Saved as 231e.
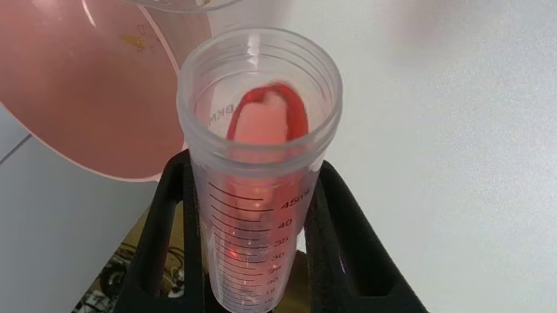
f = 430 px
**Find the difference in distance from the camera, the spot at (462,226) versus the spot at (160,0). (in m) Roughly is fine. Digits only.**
0.16

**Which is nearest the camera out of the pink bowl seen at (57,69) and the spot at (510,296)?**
pink bowl seen at (57,69)

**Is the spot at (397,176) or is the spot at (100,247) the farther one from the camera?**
spot at (100,247)

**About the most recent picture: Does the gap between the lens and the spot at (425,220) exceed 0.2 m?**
yes

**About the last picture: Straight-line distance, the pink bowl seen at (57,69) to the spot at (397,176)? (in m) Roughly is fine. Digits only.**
0.22

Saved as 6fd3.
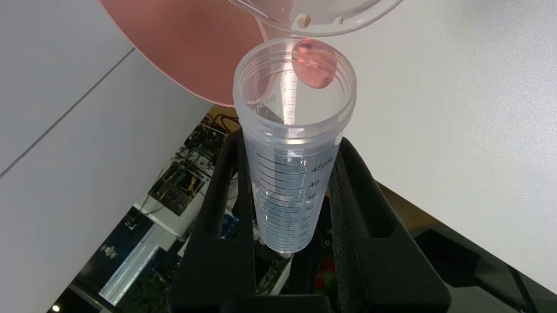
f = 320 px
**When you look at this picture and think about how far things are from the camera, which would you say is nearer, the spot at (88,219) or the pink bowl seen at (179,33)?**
pink bowl seen at (179,33)

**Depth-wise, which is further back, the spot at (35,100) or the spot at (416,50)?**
spot at (35,100)

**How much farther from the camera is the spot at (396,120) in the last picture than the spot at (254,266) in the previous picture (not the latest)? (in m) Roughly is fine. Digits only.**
0.15

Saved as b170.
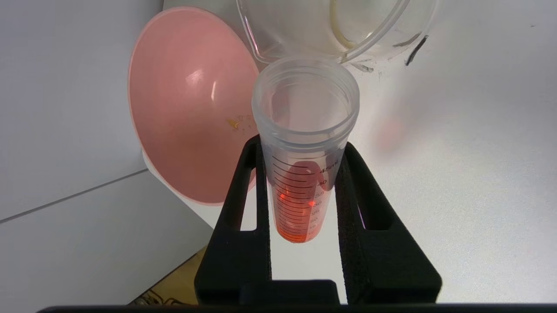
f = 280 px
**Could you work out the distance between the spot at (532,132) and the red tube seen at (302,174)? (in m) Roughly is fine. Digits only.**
0.16

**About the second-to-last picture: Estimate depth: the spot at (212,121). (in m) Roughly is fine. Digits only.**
2.65

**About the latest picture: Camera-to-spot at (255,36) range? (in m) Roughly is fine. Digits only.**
0.14

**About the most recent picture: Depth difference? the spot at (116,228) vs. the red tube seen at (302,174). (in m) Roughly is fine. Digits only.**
0.33

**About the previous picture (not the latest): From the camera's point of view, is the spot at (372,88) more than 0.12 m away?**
yes

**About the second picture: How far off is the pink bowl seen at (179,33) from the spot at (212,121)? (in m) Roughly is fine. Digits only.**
2.44

